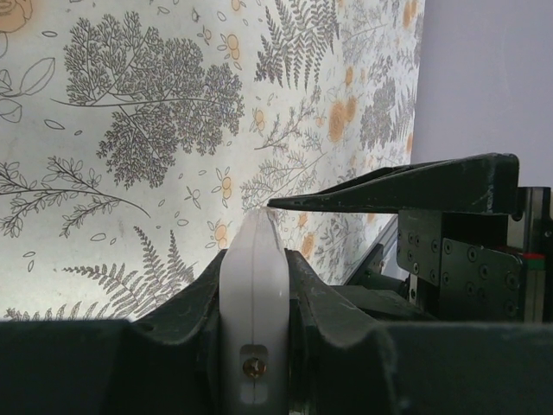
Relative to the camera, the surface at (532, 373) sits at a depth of 3.3 cm.
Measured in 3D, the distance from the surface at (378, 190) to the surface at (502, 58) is 63.1 cm.
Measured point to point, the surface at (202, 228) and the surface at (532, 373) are 23.6 cm apart.
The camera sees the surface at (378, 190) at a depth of 17.3 cm.
